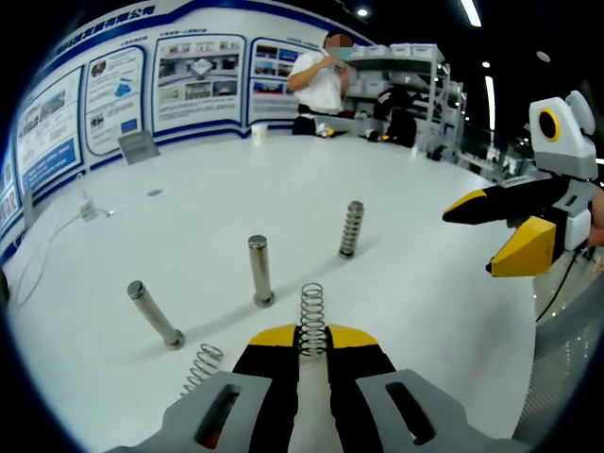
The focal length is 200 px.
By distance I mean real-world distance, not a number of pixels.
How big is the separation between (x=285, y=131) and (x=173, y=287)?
2501 millimetres

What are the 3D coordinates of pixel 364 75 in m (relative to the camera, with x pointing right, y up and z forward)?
(0.865, 2.364, 2.275)

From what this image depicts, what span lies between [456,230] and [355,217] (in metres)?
0.226

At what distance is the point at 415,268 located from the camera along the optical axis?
0.623 feet

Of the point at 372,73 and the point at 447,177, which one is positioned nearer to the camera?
the point at 447,177

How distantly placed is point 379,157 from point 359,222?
67.0 cm

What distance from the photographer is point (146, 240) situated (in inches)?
7.70

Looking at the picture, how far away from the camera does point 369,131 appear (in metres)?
1.246

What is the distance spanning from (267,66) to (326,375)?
8.252ft

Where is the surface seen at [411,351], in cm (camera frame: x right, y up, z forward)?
(7.6, -8.7, 11.2)

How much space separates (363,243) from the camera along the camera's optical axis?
0.732 ft

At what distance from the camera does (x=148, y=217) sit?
0.241 m

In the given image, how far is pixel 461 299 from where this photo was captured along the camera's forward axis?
0.491 feet

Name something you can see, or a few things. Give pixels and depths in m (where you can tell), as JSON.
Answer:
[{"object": "wall posters", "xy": [199, 71]}, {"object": "loose spring", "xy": [200, 366], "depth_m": 0.092}, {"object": "bare pin", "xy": [260, 270], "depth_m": 0.126}]

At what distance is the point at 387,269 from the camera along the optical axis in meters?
0.188

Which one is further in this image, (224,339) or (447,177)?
(447,177)

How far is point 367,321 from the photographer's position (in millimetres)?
137

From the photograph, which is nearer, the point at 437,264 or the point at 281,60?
the point at 437,264
